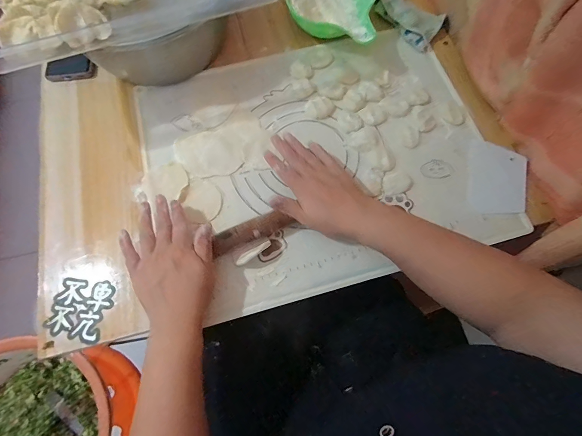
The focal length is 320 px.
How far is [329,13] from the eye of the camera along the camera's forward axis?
0.566 m

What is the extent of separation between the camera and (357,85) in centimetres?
51.9

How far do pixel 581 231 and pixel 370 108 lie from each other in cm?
31.0

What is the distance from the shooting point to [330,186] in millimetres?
405

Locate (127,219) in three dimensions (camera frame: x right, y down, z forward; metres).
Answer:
(-0.231, 0.003, 0.452)

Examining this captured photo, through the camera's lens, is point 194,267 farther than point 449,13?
No

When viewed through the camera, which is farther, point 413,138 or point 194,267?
point 413,138

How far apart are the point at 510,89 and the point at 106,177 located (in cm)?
59.0

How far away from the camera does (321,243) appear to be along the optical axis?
43.8 centimetres

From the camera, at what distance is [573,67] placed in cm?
34.7

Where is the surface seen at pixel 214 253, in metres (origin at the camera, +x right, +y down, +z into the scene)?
(-0.095, 0.045, 0.401)

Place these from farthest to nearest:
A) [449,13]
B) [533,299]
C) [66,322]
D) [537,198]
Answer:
[449,13]
[537,198]
[66,322]
[533,299]

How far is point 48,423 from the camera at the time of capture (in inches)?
20.66

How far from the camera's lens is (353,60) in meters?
0.538

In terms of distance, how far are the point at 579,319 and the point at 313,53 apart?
1.659 ft

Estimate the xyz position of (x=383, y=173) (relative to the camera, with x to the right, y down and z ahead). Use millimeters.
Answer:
(135, -66, 468)

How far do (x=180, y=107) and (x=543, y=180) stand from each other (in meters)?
0.546

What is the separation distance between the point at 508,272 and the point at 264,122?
382 mm

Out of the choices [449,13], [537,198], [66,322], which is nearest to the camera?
[66,322]

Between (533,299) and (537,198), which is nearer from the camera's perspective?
(533,299)

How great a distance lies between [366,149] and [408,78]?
156 mm

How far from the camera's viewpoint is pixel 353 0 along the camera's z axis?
0.565 metres

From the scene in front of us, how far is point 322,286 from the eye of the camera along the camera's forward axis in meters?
0.416
